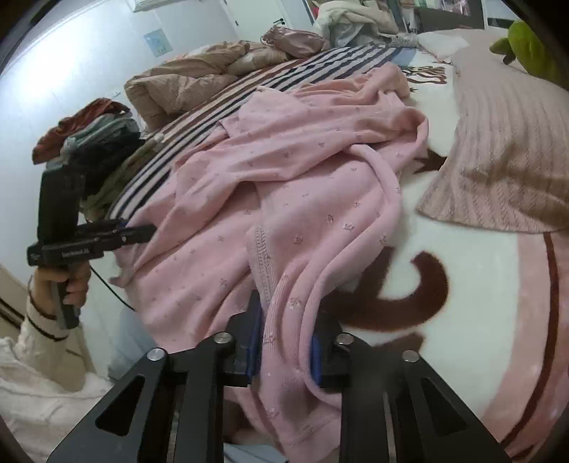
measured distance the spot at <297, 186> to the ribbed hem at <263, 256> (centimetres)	7
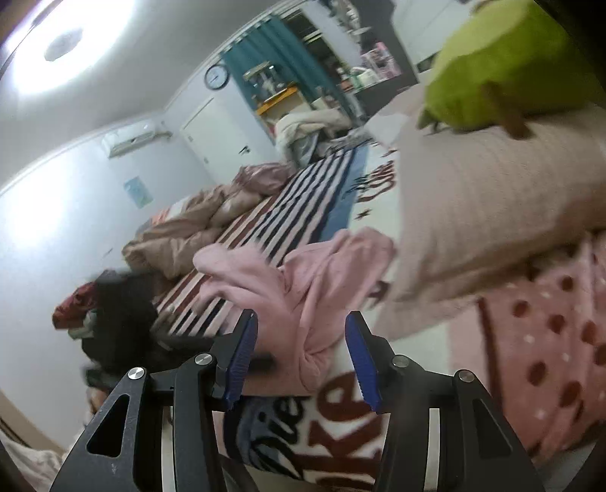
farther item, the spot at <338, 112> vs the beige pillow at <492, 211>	spot at <338, 112>
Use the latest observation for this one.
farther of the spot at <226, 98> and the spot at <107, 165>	spot at <226, 98>
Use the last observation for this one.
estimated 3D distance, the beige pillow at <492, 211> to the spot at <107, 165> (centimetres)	342
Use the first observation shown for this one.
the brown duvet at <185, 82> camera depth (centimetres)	64
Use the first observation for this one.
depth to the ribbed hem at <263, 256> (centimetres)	12
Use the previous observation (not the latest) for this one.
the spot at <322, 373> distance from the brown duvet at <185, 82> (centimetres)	97
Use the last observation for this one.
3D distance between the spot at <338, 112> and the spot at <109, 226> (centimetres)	269
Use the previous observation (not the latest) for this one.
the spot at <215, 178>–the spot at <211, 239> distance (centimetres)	5
